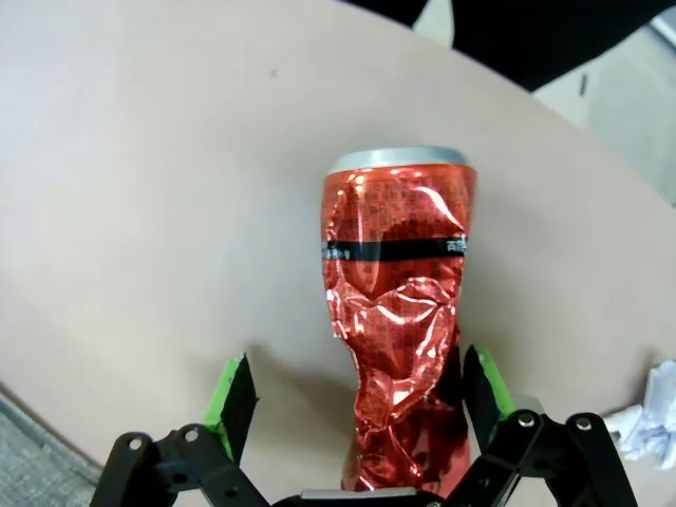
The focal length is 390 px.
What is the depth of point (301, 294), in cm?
15.7
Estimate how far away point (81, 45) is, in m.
0.16
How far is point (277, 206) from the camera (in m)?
0.16
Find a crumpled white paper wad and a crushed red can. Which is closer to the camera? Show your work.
Crumpled white paper wad: at (650, 415), depth ≈ 13.2 cm
Crushed red can: at (396, 318), depth ≈ 11.0 cm
Compare the depths: 11.0 < 13.2
Closer to the camera: crushed red can
